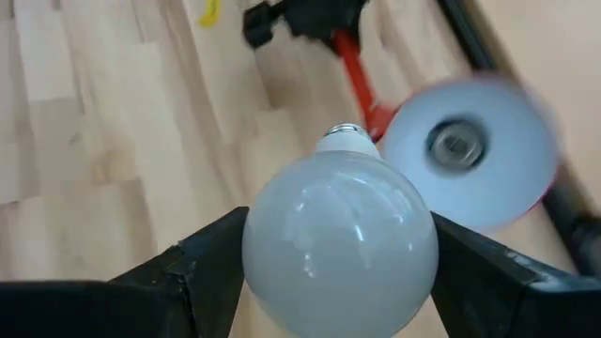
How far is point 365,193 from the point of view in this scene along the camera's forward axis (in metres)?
0.080

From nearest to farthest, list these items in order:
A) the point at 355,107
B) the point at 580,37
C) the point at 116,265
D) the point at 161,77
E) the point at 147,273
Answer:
the point at 147,273
the point at 116,265
the point at 161,77
the point at 355,107
the point at 580,37

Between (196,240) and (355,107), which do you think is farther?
(355,107)

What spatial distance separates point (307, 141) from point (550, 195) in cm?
37.0

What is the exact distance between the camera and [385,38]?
461 mm

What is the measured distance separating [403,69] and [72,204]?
1.454ft

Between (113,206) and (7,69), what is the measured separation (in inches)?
7.13

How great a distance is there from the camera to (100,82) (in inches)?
12.96

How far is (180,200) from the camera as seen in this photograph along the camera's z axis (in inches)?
12.45

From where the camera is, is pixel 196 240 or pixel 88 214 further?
pixel 88 214

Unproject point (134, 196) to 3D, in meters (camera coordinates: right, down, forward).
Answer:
(-0.174, 0.025, 0.305)

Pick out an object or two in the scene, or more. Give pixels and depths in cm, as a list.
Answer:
- white lightbulb (339,238): 7.6 cm
- open socket (454,145): 29.2 cm

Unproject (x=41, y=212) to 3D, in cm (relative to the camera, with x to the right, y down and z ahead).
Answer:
(-24.8, 3.8, 28.0)

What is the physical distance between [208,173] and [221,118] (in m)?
0.067

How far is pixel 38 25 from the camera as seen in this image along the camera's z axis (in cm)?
32.9

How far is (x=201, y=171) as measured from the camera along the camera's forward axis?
0.330 metres

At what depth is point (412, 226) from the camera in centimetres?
8.0

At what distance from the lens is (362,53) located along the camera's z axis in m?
0.440
